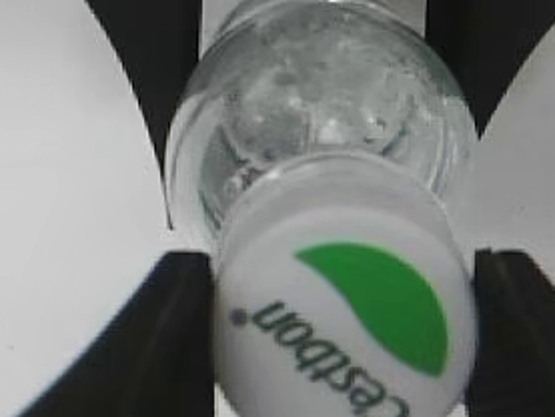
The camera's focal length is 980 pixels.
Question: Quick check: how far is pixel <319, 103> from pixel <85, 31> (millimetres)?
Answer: 136 millimetres.

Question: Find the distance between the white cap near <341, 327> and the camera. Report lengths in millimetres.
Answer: 110 millimetres.

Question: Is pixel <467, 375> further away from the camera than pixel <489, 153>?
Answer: Nope.

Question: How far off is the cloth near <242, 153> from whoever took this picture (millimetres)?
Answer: Can't see any cloth.

